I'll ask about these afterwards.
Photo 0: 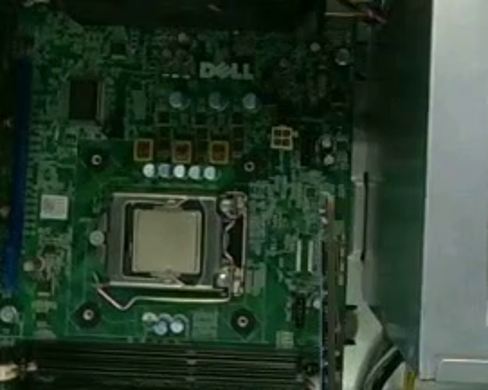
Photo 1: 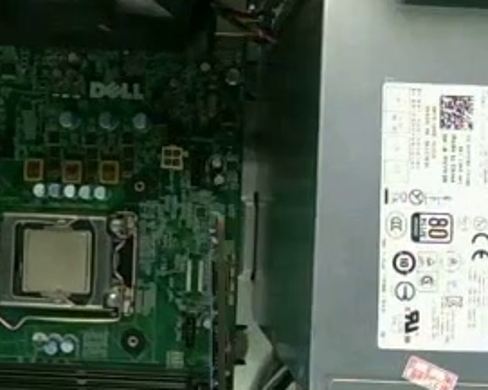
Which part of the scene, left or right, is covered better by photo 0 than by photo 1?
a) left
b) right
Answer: a
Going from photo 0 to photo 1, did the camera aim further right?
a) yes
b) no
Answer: a
